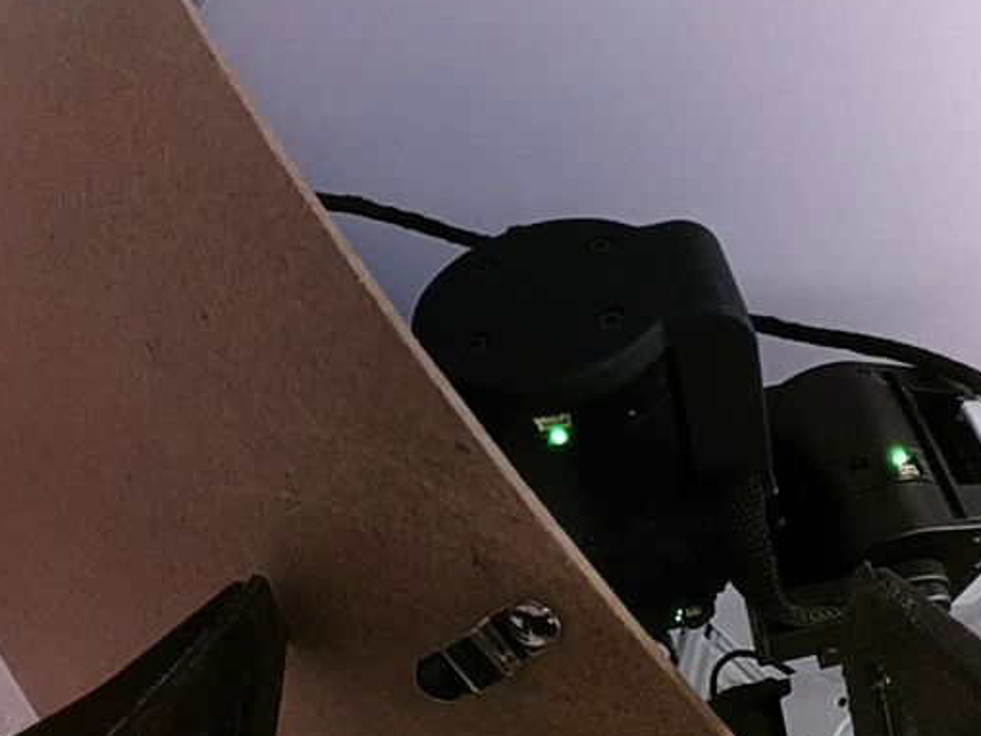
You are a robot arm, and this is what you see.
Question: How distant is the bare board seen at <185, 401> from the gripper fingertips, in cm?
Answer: 6.6

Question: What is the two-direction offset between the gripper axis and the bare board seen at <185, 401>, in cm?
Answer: 5.7 to the left, then 3.0 up

